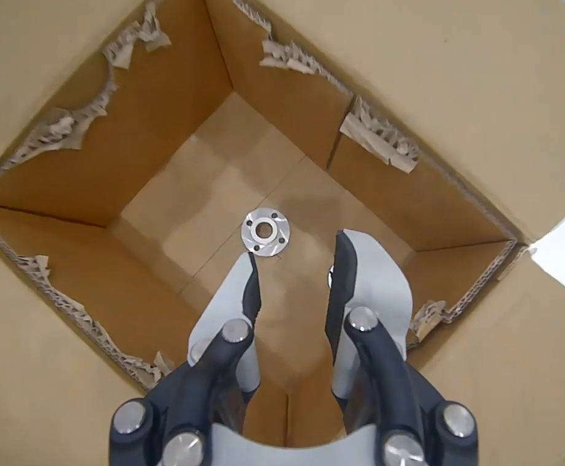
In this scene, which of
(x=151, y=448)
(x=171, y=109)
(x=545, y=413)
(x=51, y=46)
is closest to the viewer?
(x=151, y=448)

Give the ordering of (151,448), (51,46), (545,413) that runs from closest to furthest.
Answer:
(151,448) → (545,413) → (51,46)

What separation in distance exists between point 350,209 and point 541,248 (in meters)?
0.24

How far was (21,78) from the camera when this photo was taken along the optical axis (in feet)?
0.68

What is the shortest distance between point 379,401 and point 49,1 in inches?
11.85

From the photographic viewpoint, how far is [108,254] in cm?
32.1

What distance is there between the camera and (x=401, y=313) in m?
0.09

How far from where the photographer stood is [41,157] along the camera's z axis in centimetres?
24.0

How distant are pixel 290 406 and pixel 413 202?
9.65 inches

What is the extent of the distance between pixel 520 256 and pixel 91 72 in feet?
1.07

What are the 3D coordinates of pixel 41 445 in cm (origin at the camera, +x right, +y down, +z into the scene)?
(-15.6, 13.7, 18.8)

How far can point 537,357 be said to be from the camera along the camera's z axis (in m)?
0.16

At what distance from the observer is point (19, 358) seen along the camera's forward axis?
195mm

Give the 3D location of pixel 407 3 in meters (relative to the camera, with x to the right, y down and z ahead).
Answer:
(0.081, -0.149, 0.183)

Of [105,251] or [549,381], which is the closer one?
[549,381]

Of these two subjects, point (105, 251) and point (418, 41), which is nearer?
point (418, 41)

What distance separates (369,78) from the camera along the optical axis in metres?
0.19

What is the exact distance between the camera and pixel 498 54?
0.17 metres

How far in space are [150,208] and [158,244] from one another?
43mm

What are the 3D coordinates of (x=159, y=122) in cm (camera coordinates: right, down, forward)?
(-12.5, -10.9, 31.0)

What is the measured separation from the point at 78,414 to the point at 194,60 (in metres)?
0.30

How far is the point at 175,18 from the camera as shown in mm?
237

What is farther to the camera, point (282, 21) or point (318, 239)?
point (318, 239)
